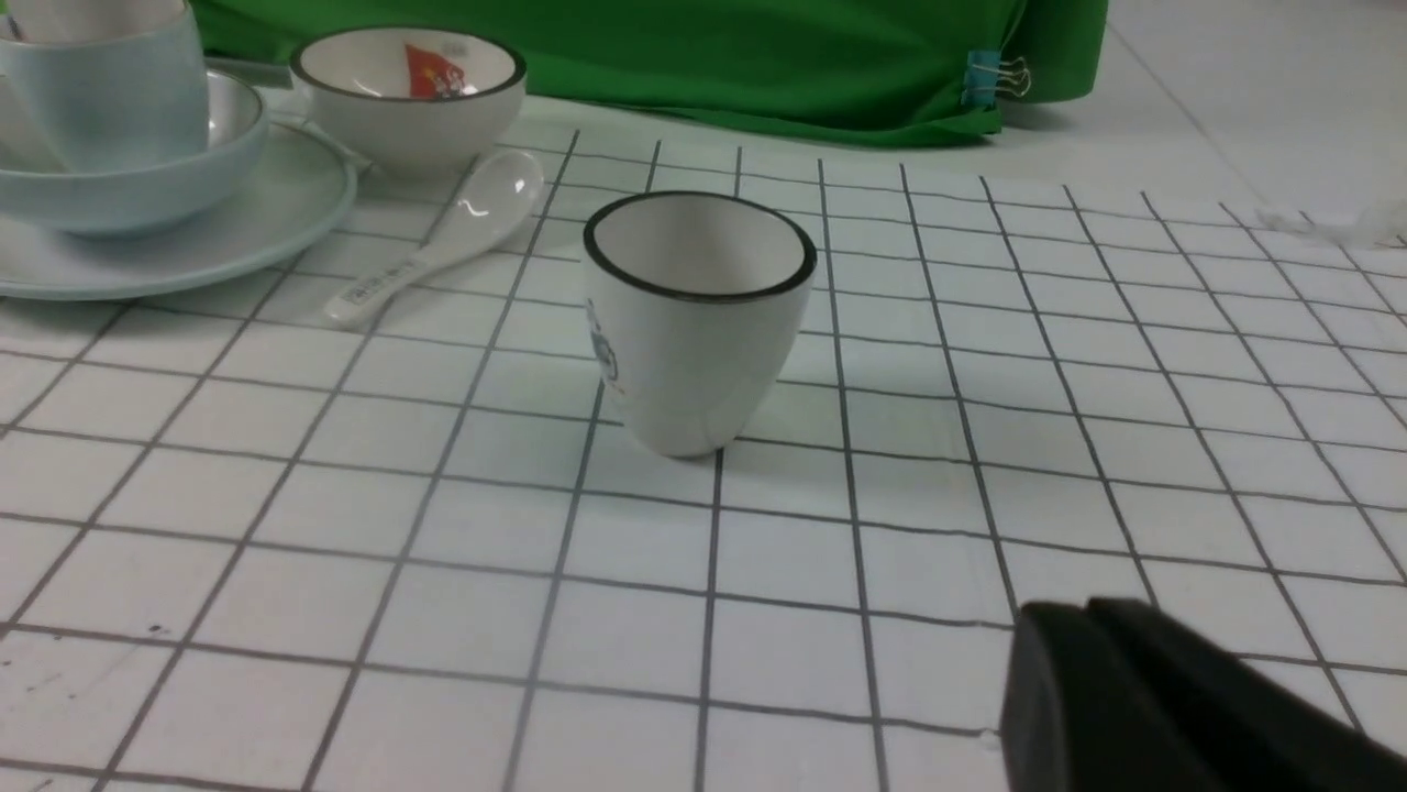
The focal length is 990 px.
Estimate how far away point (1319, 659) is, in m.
0.31
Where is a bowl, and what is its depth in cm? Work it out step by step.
Position in the image: (422, 122)
Edges: (304, 98), (520, 106)
Apparent size = √((520 - 304)² + (106 - 98)²) = 216 px
Actual size ≈ 9.9 cm
Distance from the camera = focal length · actual size / apparent size = 990 · 9.9 / 216 = 45.4 cm
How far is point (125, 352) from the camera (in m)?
0.37
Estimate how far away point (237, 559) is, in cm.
29.9
